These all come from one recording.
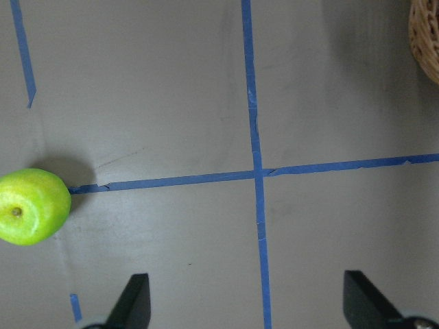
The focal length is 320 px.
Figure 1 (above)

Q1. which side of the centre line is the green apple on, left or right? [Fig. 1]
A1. left

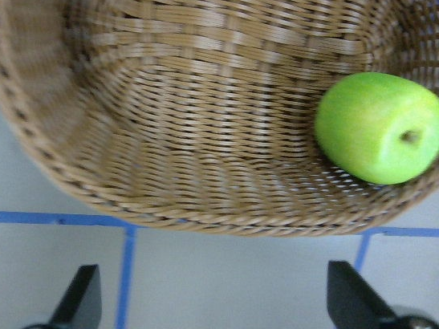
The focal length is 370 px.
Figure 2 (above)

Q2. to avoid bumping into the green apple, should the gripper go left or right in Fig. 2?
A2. left

